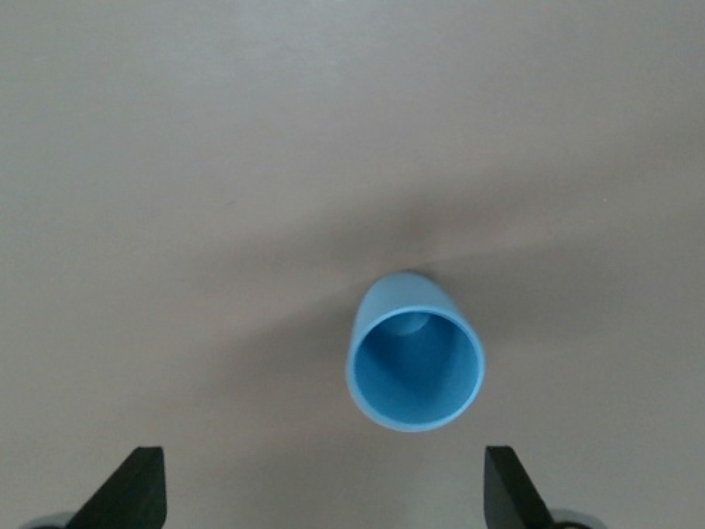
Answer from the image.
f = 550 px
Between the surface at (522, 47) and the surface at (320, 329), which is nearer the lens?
The surface at (522, 47)
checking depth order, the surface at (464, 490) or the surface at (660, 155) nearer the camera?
The surface at (660, 155)
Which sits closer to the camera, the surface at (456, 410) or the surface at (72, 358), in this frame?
The surface at (456, 410)
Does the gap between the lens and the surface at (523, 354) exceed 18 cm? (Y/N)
Y
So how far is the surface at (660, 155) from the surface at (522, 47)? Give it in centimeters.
12.6 cm
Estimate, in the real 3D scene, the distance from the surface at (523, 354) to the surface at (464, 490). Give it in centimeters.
13.0 cm
